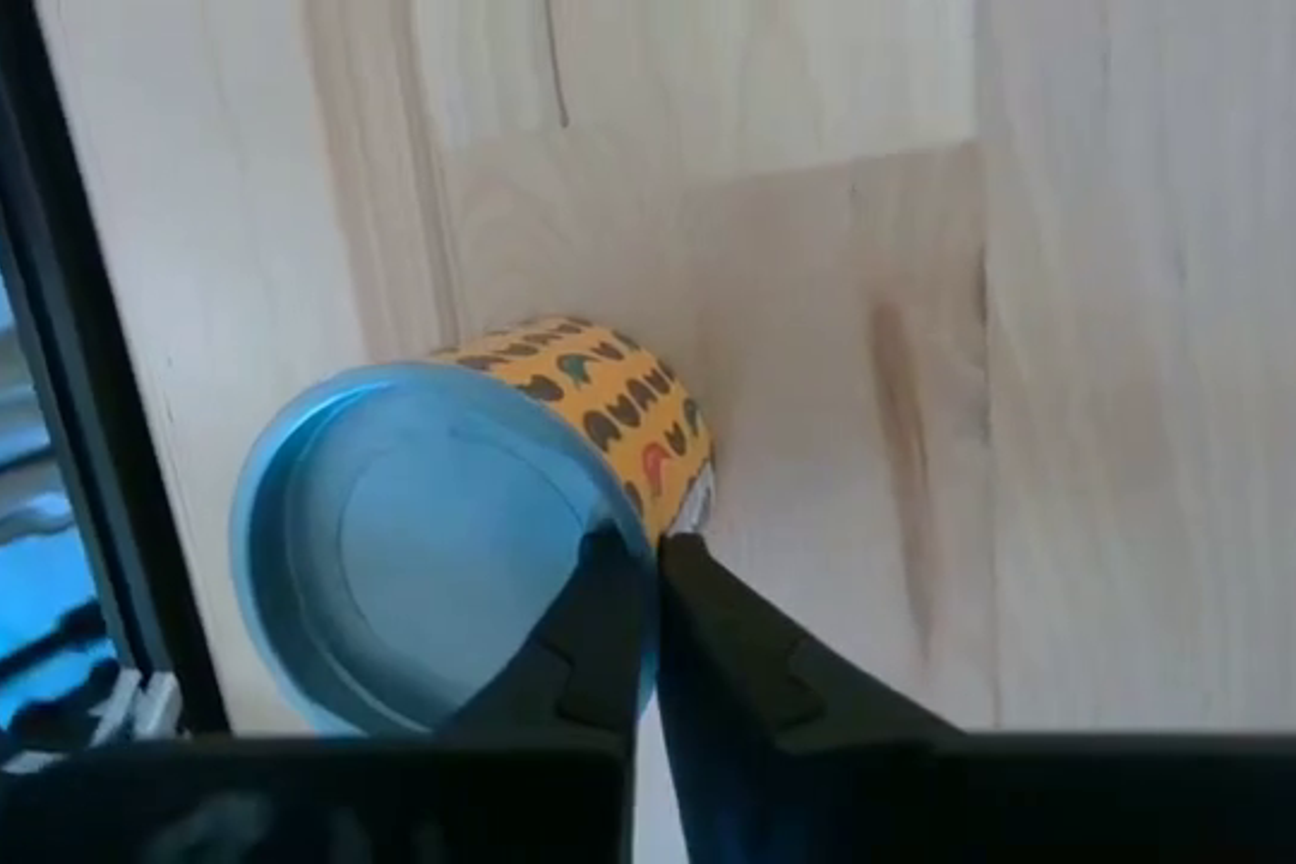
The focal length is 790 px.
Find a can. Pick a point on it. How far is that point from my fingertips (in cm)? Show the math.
Where the fingertips would meet: pixel (656, 564), depth ~ 10.9 cm
Can: pixel (435, 471), depth ~ 11.5 cm
Ahead = object depth - fingertip depth = 11.5 - 10.9 = 0.6 cm
Right of the fingertips ~ -3.2 cm
Down from the fingertips ~ -1.3 cm
Distance = sqrt(ahead**2 + right**2 + down**2) = sqrt(0.6**2 + (-3.2)**2 + (-1.3)**2) = 3.5 cm
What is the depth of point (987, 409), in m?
0.131
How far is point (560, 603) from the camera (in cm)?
7.9
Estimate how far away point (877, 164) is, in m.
0.126
